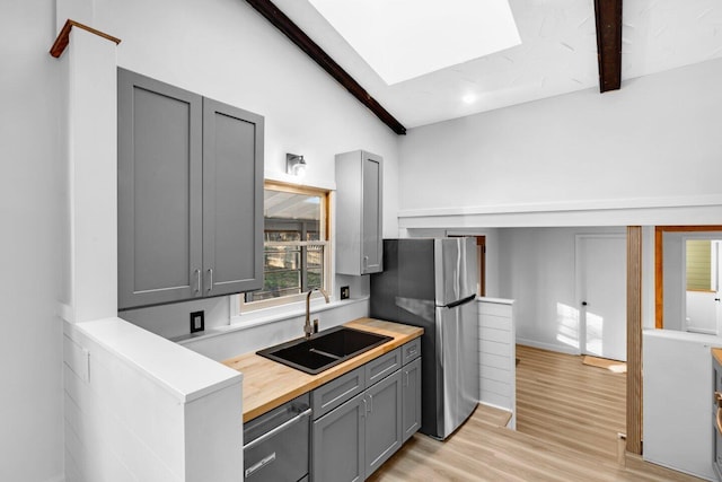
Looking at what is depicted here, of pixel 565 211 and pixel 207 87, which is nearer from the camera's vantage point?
pixel 207 87

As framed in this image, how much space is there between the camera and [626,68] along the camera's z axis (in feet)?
8.23

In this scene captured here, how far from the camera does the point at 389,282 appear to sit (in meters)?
3.15

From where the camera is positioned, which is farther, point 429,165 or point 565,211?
point 429,165

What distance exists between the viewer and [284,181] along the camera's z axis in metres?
2.47

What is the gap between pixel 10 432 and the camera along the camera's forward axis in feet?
4.68

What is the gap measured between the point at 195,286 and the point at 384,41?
2.36 metres

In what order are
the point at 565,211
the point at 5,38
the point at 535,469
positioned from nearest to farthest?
the point at 5,38, the point at 535,469, the point at 565,211

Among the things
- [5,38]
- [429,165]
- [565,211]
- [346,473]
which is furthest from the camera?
[429,165]

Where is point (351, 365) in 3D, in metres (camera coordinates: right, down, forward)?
(-0.06, 0.74, 2.05)

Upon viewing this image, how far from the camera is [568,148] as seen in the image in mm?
2879

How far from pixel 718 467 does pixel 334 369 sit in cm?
258

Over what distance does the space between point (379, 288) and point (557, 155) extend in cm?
192

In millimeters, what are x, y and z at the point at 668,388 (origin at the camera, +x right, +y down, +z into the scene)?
(2225, 1070, 2502)

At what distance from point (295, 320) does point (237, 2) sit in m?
2.16

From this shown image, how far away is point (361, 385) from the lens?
85.0 inches

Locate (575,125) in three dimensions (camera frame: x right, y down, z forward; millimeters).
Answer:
(1763, -944, 2836)

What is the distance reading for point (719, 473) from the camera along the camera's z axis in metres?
2.19

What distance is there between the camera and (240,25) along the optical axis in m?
2.25

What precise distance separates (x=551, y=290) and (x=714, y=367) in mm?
3457

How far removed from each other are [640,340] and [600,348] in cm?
316

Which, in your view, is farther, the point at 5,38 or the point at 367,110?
the point at 367,110

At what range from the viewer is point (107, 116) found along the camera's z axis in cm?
134
